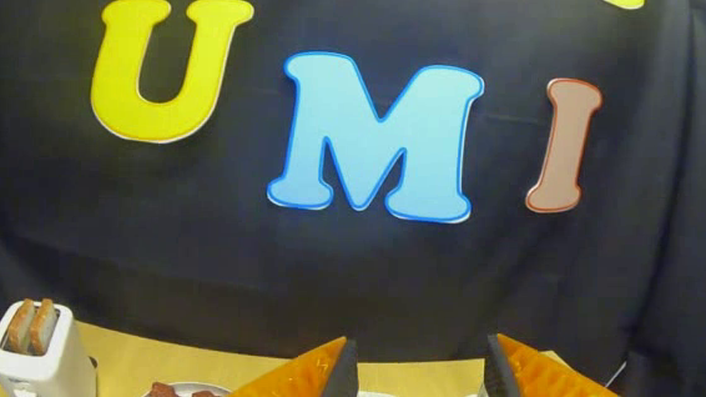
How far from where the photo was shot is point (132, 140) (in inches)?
24.61

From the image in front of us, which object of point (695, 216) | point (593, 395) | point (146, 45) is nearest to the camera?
point (593, 395)

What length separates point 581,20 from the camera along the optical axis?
25.05 inches

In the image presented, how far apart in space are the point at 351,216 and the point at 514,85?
0.393 metres

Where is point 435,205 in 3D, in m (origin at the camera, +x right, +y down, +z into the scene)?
(0.143, 0.014, 0.702)

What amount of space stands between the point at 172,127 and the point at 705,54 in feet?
3.602

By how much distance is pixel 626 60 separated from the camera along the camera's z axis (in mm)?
664

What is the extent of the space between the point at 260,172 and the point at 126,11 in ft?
1.375

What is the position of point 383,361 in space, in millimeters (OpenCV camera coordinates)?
(50, 382, 776)

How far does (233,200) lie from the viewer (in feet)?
2.184

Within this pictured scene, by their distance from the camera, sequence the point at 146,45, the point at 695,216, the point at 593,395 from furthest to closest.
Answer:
the point at 695,216 → the point at 146,45 → the point at 593,395

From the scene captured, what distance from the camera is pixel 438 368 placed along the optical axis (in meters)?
0.764

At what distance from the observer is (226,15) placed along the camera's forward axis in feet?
1.941

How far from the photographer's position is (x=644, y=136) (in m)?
0.699

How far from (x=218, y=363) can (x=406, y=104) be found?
64.1 centimetres

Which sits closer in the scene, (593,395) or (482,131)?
(593,395)

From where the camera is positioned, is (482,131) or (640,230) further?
(640,230)

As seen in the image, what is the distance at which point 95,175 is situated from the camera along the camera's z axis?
0.631 metres

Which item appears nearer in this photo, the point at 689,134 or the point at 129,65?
the point at 129,65

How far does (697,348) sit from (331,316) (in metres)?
0.804

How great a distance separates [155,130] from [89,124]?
0.143 metres

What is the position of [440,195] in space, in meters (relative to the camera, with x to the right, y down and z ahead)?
(0.152, -0.006, 0.698)

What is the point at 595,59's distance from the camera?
0.659 metres
